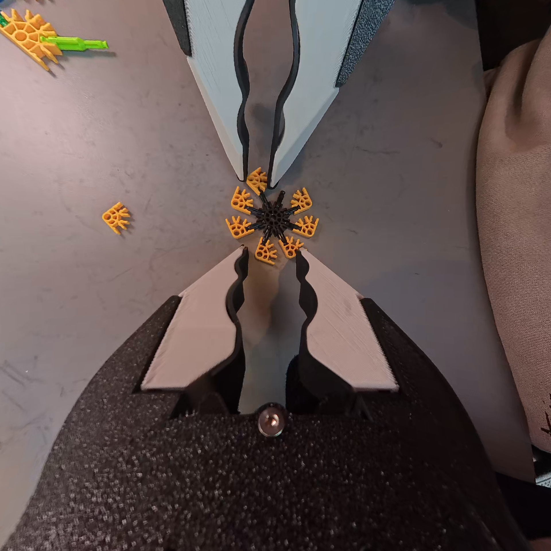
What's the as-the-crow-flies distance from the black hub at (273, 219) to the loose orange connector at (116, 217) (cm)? I get 9.9 cm.
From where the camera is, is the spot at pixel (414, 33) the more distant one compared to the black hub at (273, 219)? Yes.
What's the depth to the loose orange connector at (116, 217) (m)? The depth is 0.145 m.
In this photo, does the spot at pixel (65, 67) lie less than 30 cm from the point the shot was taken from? Yes.
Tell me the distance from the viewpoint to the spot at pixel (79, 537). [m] Depth: 0.037 m.
